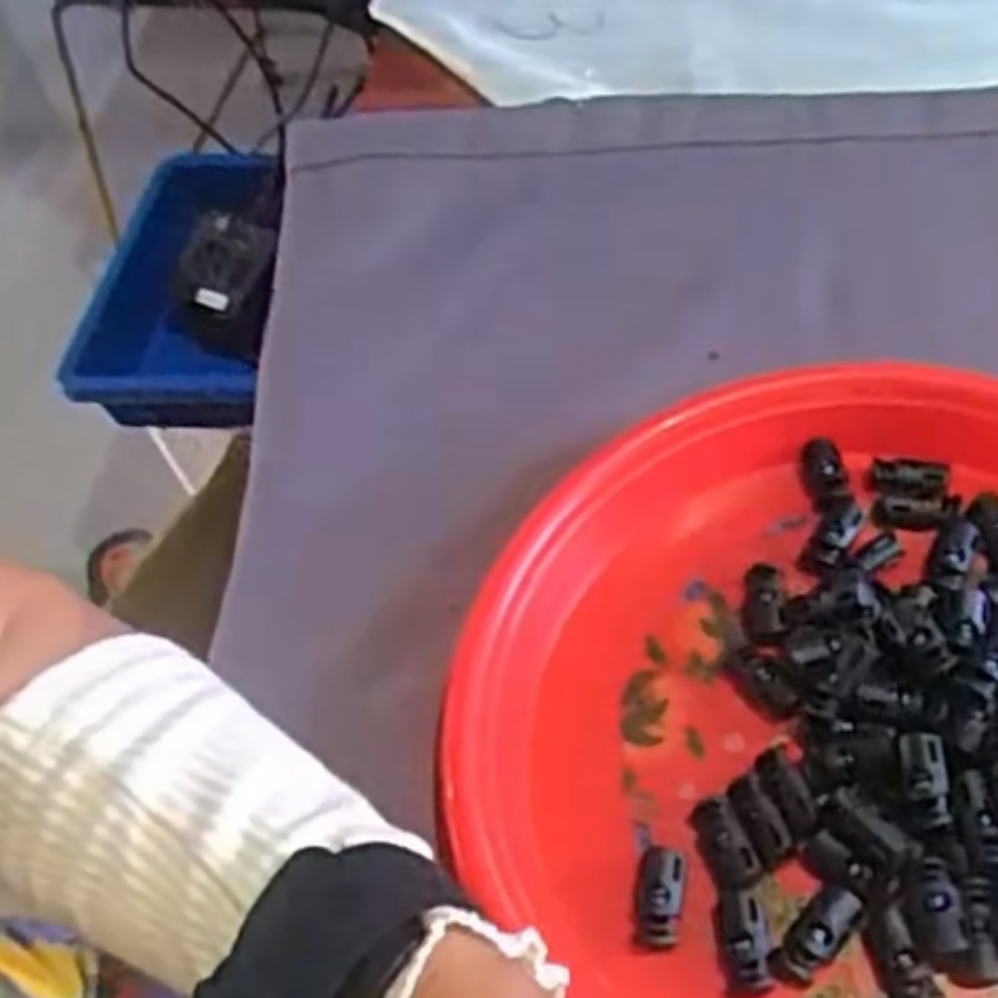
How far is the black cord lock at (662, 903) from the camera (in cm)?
36.0
